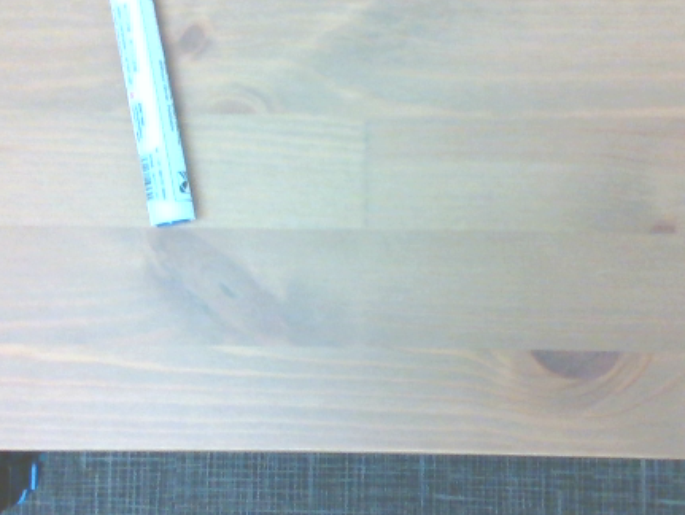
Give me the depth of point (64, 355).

Somewhere near 376 mm.

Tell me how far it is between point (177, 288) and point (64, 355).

Looks like 50 mm.

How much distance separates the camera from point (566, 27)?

372 mm, roughly.

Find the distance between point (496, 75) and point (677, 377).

They're about 135 mm apart.

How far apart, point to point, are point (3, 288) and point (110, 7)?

~117 mm

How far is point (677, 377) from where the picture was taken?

About 371 mm from the camera.

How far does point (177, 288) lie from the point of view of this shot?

It's 375 mm away.

